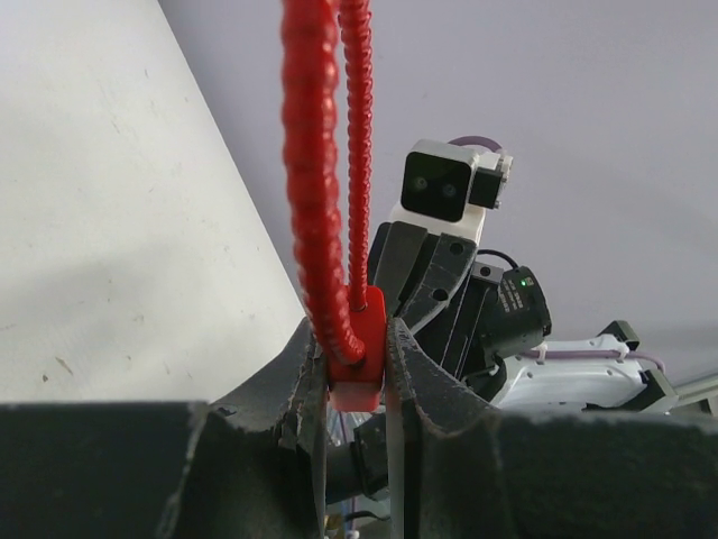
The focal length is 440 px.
Question: What's the depth of the surface at (410, 358) in this frame?
Answer: roughly 10.3 cm

Question: Depth reading at the surface at (637, 158)?
Answer: roughly 70.6 cm

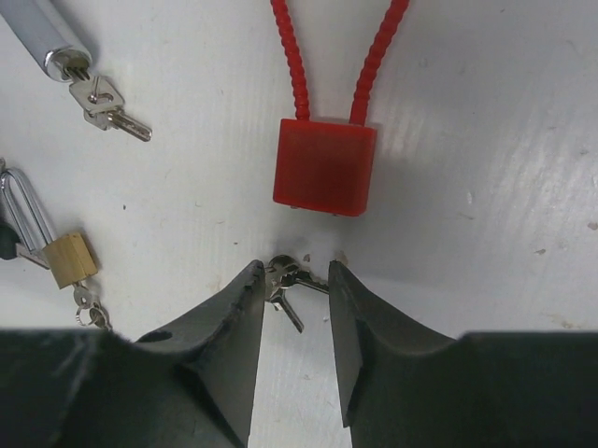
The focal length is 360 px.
Question: What's the depth of the surface at (250, 339) in this frame?
Answer: roughly 10.0 cm

Question: Depth reading at the surface at (385, 91)?
Answer: roughly 12.9 cm

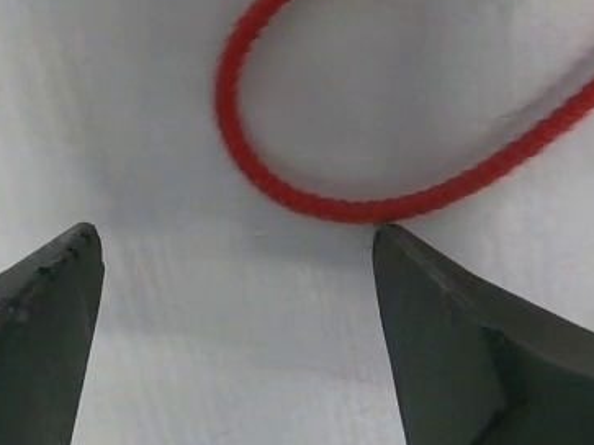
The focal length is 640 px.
Question: What's the depth of the surface at (131, 175) in this frame?
Answer: roughly 15.5 cm

Question: Depth reading at the surface at (36, 139)?
Answer: roughly 15.3 cm

